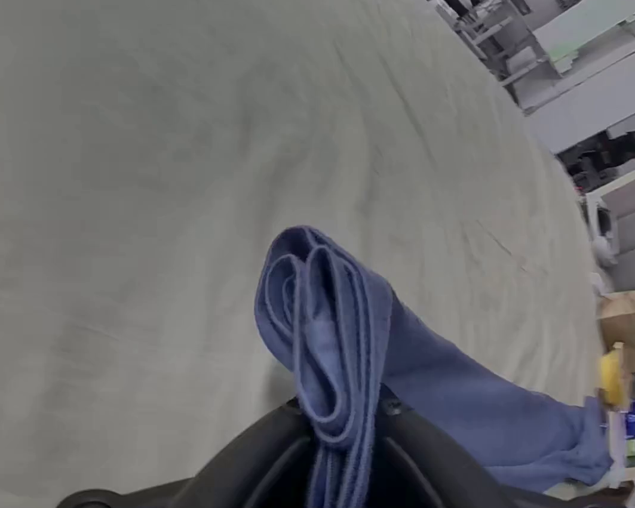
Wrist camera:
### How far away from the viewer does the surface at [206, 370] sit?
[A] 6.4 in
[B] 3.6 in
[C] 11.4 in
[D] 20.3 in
[A] 6.4 in

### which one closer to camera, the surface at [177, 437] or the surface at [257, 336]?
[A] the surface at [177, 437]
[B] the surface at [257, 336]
[A] the surface at [177, 437]

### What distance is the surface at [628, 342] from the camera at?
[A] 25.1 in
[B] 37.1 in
[A] 25.1 in

